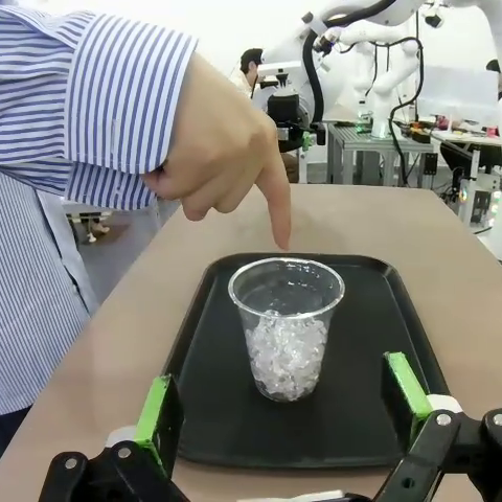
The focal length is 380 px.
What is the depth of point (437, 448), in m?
0.087
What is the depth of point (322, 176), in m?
3.276
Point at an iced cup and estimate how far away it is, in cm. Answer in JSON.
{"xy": [287, 329], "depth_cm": 28.4}
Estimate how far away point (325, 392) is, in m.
0.341
